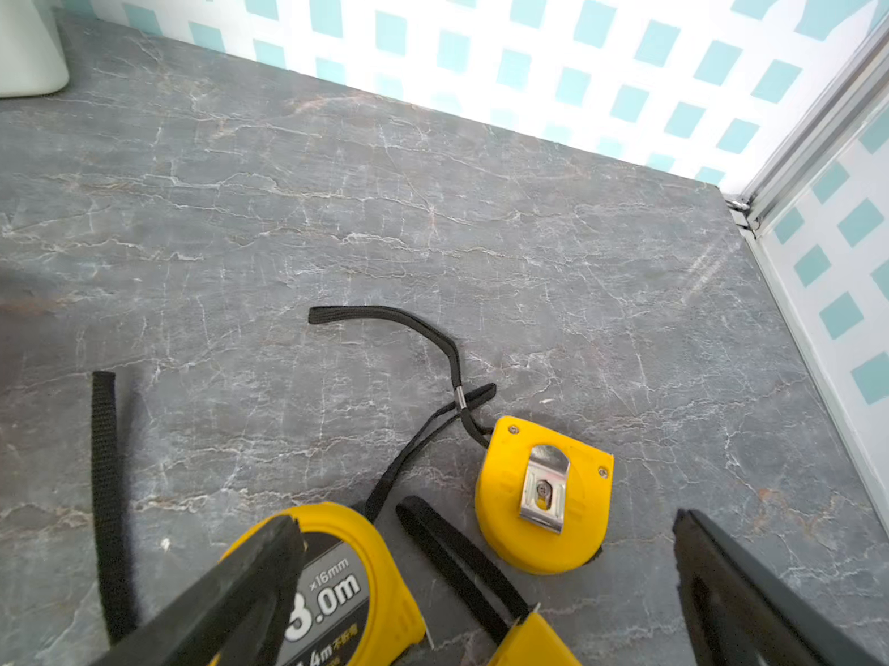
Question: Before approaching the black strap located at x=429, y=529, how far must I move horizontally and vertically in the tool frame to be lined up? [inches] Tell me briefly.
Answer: Shift 0.9 inches left and 2.2 inches down.

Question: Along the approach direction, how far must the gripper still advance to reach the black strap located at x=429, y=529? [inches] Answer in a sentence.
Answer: The black strap located at x=429, y=529 lies ahead of the gripper tips, along the gripper axis, by 1.8 inches.

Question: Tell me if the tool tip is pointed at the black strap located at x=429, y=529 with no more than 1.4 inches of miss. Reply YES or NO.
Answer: NO

